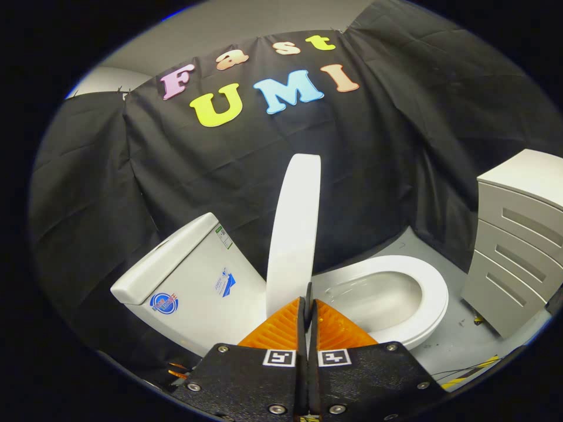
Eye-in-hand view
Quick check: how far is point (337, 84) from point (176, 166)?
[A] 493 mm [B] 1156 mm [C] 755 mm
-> [B]
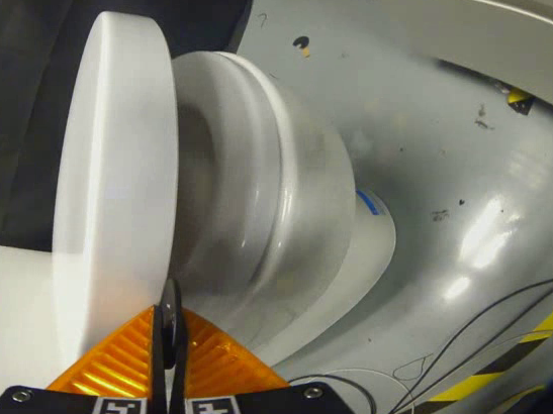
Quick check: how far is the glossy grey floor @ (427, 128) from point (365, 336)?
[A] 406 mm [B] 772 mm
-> [A]
